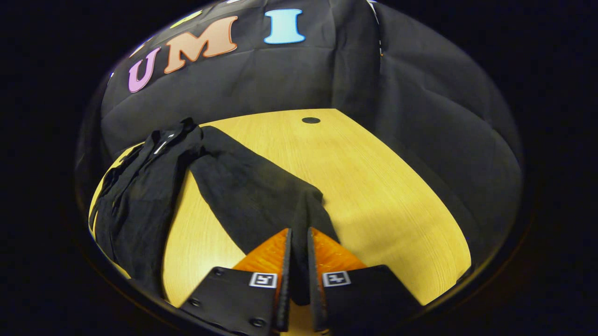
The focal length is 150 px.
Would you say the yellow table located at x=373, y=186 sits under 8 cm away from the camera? No
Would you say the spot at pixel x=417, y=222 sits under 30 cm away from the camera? Yes
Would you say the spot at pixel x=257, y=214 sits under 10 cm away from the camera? No
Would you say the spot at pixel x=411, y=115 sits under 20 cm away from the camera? No
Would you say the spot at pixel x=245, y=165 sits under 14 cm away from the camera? No
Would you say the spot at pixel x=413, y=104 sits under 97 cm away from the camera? Yes
